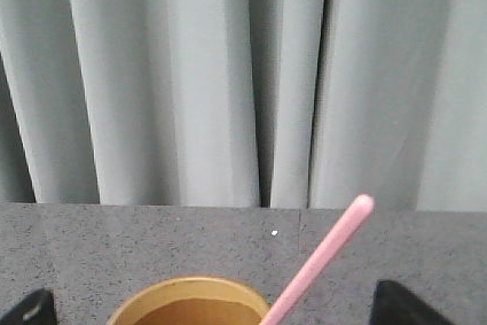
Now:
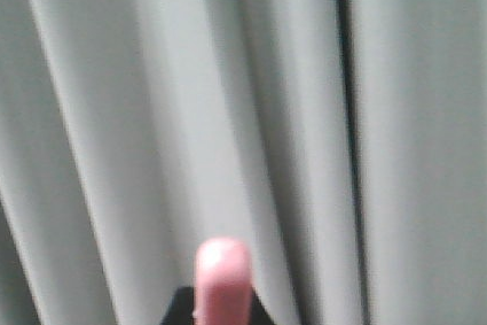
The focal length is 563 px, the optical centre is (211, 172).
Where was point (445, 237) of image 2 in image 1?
[394, 34]
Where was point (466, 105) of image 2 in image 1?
out of view
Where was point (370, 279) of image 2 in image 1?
[320, 70]
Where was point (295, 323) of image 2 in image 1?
[246, 110]
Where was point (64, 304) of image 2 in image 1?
[30, 79]
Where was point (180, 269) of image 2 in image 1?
[144, 54]
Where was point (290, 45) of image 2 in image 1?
out of view
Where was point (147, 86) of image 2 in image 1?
out of view
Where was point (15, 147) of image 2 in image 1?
out of view
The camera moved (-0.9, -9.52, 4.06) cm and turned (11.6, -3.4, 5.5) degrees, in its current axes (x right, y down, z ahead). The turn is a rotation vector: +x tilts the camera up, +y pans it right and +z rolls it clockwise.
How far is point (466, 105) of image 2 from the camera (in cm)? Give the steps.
Match in image 1: out of view, so can't triangulate
Depth ≈ 47.0 cm
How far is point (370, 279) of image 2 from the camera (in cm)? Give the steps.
Match in image 1: (320, 70)
Lens distortion: small
With the camera's turn undone = (320, 70) rotated by (-11.6, 3.4, -5.5) degrees = (348, 173)
Shift in y = 173 − 279 = -106 px
Pixels from centre = 173 − 172 = 1 px
Depth = (focal length × move down − pixels from centre × move ahead) ÷ shift = (563 × (-9.52) − 1 × 4.06) ÷ (-106) = (-5359.76 − 4.06) ÷ (-106) = -5363.82 ÷ (-106) = 50.6 cm
